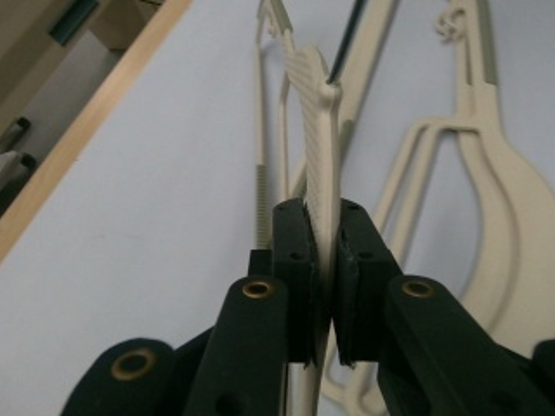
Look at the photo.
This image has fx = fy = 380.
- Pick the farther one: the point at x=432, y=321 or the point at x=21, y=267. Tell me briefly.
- That would be the point at x=21, y=267.
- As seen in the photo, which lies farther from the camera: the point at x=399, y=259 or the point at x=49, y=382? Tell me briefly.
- I think the point at x=49, y=382.
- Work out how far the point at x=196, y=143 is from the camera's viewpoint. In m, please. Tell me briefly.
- 0.285 m.
